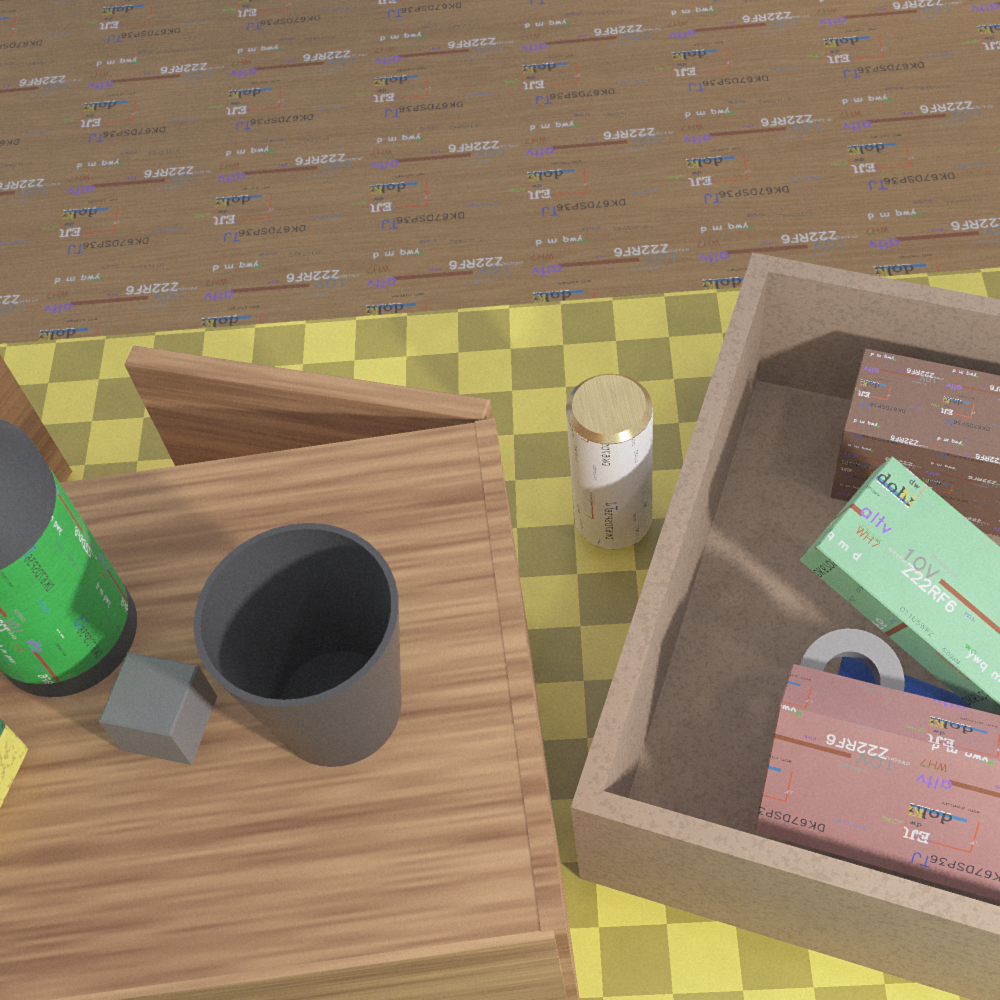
For the block at (158, 708) versus point (953, 359), closer to the camera is the block at (158, 708).
The estimated depth of the cup at (307, 639) from the camera is 25.9 inches.
Going straight from the cup at (307, 639) to the block at (158, 708) covers 2.9 inches.
